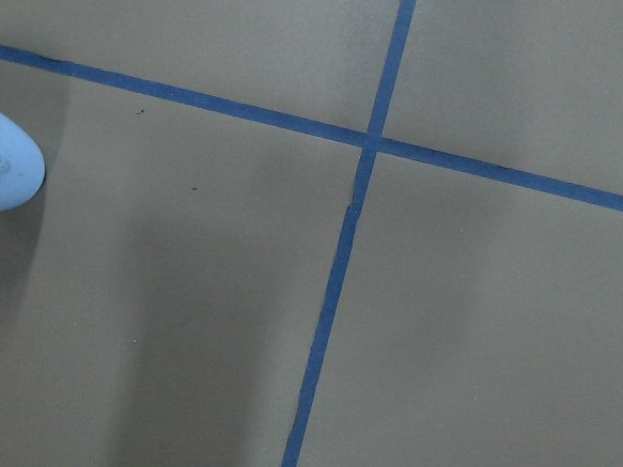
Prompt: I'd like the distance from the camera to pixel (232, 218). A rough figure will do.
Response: 34 centimetres

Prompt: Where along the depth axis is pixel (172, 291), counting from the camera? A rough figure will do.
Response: 34 centimetres

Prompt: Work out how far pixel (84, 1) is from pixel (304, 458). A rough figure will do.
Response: 35 centimetres

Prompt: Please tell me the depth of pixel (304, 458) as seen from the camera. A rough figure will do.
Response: 34 centimetres

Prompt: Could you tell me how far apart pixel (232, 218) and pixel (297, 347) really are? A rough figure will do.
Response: 10 centimetres

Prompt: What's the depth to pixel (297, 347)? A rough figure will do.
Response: 34 centimetres

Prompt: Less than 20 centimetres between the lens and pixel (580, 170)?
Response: no

